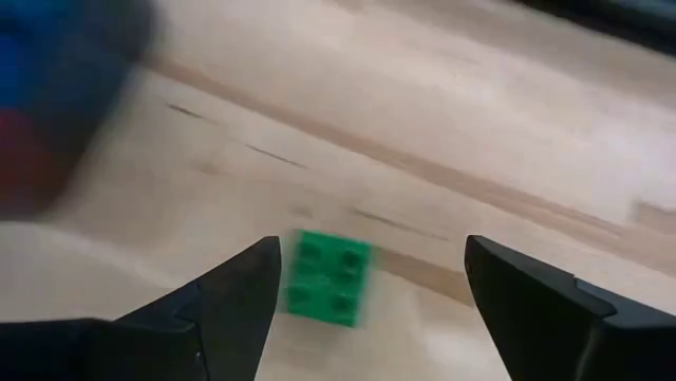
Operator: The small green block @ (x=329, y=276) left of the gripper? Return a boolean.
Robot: true
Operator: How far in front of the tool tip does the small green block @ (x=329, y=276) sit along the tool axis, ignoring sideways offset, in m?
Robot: Measured along the approach axis, the fingertips are short of the small green block @ (x=329, y=276) by 0.014 m.
